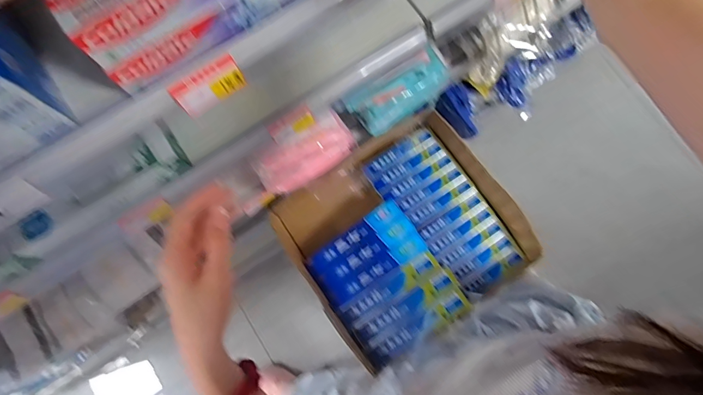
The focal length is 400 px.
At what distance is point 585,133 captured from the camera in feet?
3.97

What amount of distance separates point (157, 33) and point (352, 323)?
63.7 cm

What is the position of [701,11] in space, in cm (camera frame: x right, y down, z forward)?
(20.6, -11.0, 23.3)

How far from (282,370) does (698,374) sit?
1.17m

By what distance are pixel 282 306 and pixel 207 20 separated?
1130mm

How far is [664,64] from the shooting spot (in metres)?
0.25

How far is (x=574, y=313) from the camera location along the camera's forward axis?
471 millimetres

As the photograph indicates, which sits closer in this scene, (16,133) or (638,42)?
(638,42)

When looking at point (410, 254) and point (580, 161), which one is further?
point (580, 161)

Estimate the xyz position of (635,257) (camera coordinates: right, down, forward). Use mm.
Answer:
(903, 190, 1260)

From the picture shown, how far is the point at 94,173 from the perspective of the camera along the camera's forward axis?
502 mm

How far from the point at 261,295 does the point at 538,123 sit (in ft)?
3.52

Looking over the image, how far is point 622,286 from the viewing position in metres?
1.31

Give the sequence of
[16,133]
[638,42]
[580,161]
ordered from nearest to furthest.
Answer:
[638,42]
[16,133]
[580,161]

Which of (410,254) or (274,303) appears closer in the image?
(410,254)

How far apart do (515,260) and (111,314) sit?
80.1 cm

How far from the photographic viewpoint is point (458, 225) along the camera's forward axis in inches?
33.65

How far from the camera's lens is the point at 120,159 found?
1.661 ft

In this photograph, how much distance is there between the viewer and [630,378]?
20.0 cm

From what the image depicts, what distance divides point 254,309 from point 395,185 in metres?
0.71

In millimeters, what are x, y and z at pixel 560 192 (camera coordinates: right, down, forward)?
(707, -18, 1338)

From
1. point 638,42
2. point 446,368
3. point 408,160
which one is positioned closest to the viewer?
point 638,42

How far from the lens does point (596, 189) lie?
127.4cm
